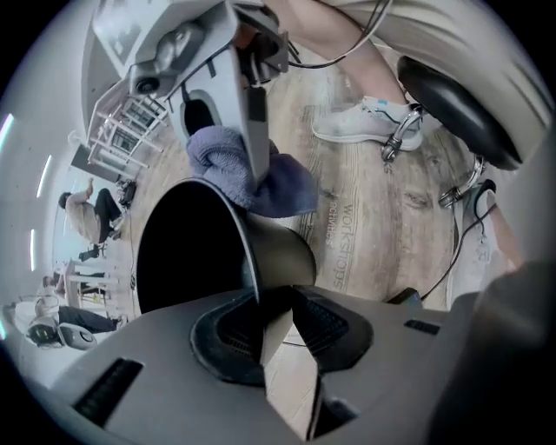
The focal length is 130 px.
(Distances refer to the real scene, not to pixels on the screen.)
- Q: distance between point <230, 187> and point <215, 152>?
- 23 millimeters.
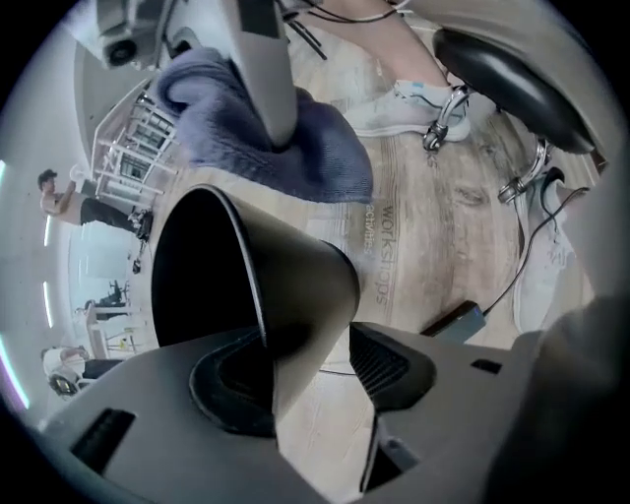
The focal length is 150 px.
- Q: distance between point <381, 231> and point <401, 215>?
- 52 millimeters.
